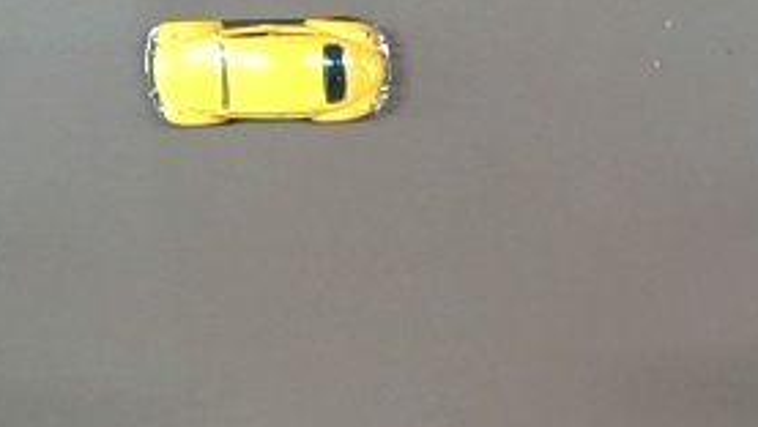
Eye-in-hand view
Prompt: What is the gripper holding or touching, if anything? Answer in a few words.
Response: Nothing that can be seen

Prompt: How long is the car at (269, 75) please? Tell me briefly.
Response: It measures roughly 113 mm.

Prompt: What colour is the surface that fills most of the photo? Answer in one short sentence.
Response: The surface is a brownish grey.

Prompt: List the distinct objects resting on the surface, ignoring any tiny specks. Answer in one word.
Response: Car

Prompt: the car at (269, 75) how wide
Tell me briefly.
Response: Just about 44 mm.

